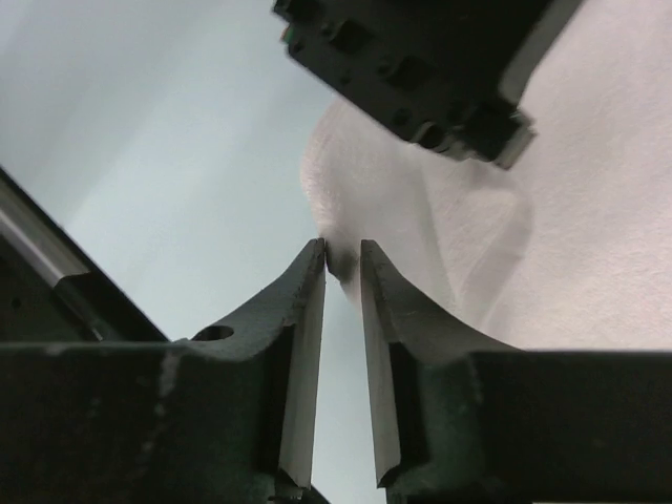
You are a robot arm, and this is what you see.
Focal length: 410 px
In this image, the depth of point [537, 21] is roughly 86 mm.
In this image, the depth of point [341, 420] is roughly 211 mm.
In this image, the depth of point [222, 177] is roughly 238 mm.
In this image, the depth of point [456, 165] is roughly 197 mm.
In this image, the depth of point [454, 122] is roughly 95 mm.
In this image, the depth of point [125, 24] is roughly 263 mm.
